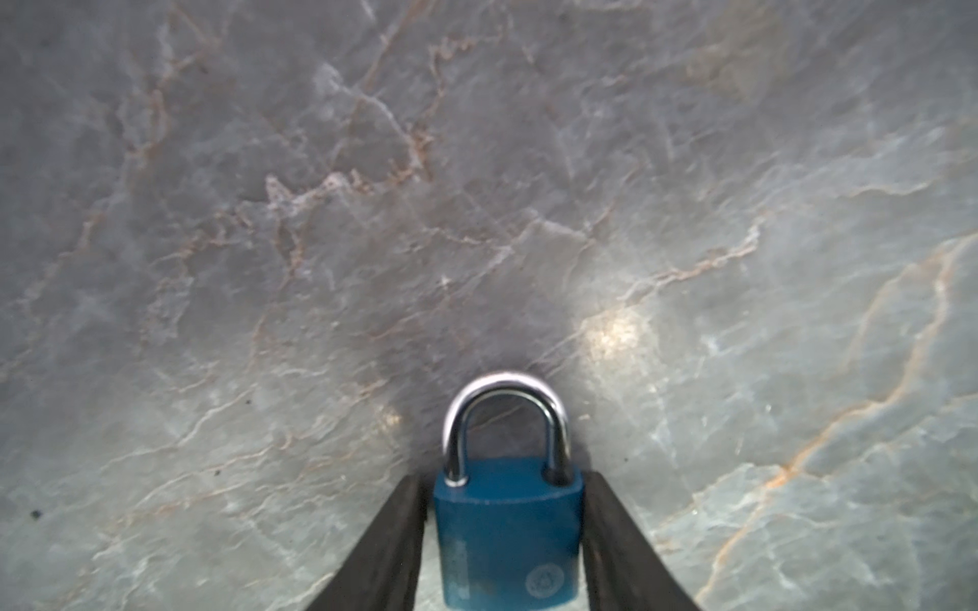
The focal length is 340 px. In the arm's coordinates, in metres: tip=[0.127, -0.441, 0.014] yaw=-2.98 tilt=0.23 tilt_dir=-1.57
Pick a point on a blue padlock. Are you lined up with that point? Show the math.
Blue padlock: at (507, 503)
Going straight down, the gripper lands at: (492, 499)
Offset right in the image ≈ 0.003 m
Offset up in the image ≈ 0.009 m
Image right, in the arm's axes = (cos(yaw), sin(yaw)) = (cos(-2.98), sin(-2.98)) = (-0.987, -0.161)
Image up, in the arm's axes = (-sin(yaw), cos(yaw)) = (0.161, -0.987)
Move = offset right × image right + offset up × image up = 0.003 × (-0.987, -0.161) + 0.009 × (0.161, -0.987) = (-0.002, -0.009) m
Goal = tip + move = (0.127, -0.441) + (-0.002, -0.009) = (0.125, -0.450) m
Length of the move = √((-0.002)² + (-0.009)²) = 0.009 m
Lined up (within 0.02 m)? 0.009 < 0.02, so yes
